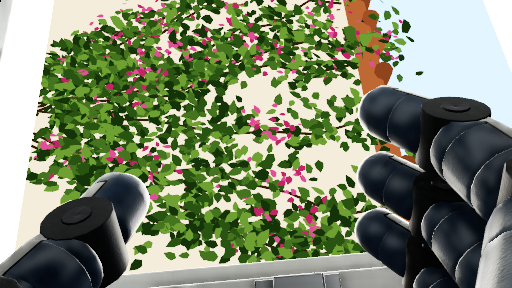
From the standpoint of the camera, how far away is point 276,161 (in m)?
1.514

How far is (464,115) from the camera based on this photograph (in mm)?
96

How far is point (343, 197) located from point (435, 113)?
138.9cm

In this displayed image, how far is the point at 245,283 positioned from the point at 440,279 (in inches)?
8.35

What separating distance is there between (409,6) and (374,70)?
109.4 cm

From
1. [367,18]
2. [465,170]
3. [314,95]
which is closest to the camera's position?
[465,170]

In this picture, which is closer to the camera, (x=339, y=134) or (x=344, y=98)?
(x=344, y=98)

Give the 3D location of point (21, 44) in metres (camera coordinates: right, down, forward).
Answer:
(-0.303, -0.129, 0.516)

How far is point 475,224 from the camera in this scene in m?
0.094

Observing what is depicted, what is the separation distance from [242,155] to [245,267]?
1.191 meters

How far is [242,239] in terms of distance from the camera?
4.403 ft

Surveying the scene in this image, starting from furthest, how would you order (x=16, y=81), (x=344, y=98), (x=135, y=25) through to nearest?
1. (x=135, y=25)
2. (x=344, y=98)
3. (x=16, y=81)

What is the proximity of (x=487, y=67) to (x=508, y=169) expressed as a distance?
249.0 centimetres

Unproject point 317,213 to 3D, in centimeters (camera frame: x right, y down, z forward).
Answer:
(22.0, 24.9, 142.7)

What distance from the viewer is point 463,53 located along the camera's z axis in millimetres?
2240

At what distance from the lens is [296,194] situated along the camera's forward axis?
4.787 ft

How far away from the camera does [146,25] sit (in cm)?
163.2

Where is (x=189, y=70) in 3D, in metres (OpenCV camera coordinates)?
(-0.273, -0.301, 1.636)

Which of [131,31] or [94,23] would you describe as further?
[94,23]

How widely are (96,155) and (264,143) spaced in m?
0.630

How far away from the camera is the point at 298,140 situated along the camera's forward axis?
4.717ft

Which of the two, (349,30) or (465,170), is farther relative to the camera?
(349,30)

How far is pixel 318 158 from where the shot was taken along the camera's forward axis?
4.953 ft
